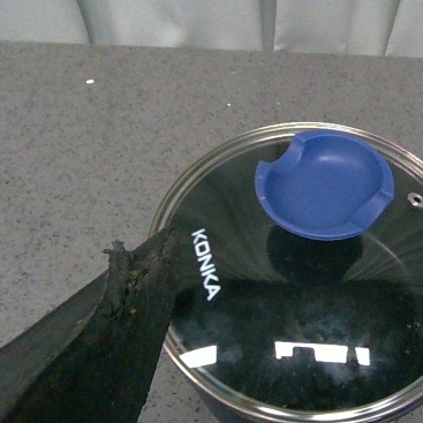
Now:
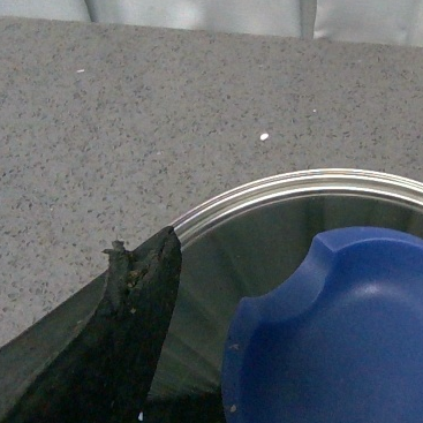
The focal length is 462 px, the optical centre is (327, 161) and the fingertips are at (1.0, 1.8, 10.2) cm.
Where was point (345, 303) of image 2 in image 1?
[311, 164]
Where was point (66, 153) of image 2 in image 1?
[90, 141]
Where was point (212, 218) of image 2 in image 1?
[218, 158]
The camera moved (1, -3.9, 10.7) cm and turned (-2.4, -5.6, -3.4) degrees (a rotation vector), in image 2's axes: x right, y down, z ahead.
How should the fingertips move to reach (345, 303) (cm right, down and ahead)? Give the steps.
Same point in image 1: (311, 164)
Lens distortion: small
Corrected for the turn = (311, 164) rotated by (2.4, 5.6, 3.4) degrees = (357, 145)
Shift in y = 145 − 303 = -158 px
Pixels from centre = 145 − 161 = -16 px
Depth = (focal length × move down − pixels from centre × move ahead) / shift = (462 × (-3.9) − (-16) × 10.7) / (-158) = (-1801.8 − (-171.2)) / (-158) = -1630.6 / (-158) = 10.3 cm
Right of the camera = (x − centre x) × depth / focal length = (345 − 327) × 10.3 / 462 = 0.4 cm
Down from the camera = (y − centre y) × depth / focal length = (303 − 161) × 10.3 / 462 = 3.2 cm
From the fingertips = (right, down, depth) − fingertips = (0.4, 3.2, 10.3) − (1.0, 1.8, 10.2) = (-0.6, 1.4, 0.1) cm
If I closed now, would that point be between the fingertips? maybe
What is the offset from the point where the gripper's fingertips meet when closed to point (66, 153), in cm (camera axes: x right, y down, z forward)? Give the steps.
Same point in image 1: (90, 141)
Lens distortion: small
Corrected for the turn = (90, 141) rotated by (2.4, 5.6, 3.4) degrees = (146, 111)
Shift in x = 146 − 66 = 80 px
Pixels from centre = 146 − 327 = -181 px
Depth = (focal length × move right − pixels from centre × move ahead) / shift = (462 × 1 − (-181) × 10.7) / 80 = (462 − (-1936.7)) / 80 = 2398.7 / 80 = 30.0 cm
Right of the camera ≈ -17.1 cm
Down from the camera ≈ -0.5 cm
From the fingertips = (right, down, depth) − fingertips = (-17.1, -0.5, 30.0) − (1.0, 1.8, 10.2) = (-18.1, -2.3, 19.8) cm
If I closed now, would that point be between the fingertips? no
